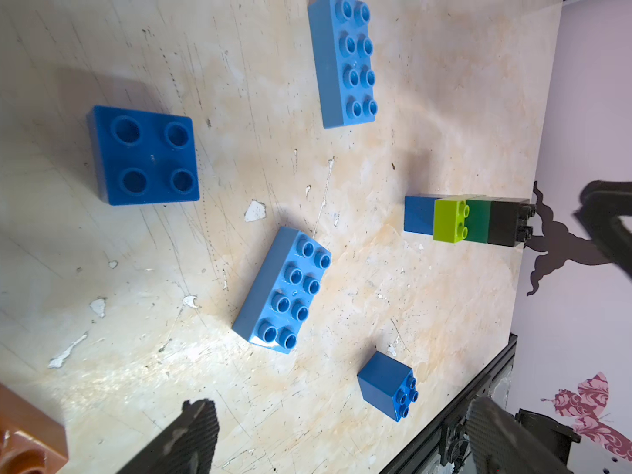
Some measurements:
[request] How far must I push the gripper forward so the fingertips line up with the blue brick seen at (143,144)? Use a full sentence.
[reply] In the pointing direction, the distance still to close between the jaws and the blue brick seen at (143,144) is 5 centimeters.
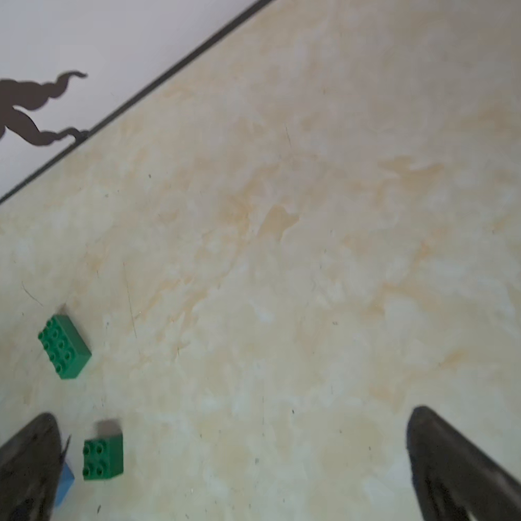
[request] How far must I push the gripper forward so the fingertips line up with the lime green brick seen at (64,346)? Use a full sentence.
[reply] In the pointing direction, the distance still to close between the jaws and the lime green brick seen at (64,346) is 23 centimeters.
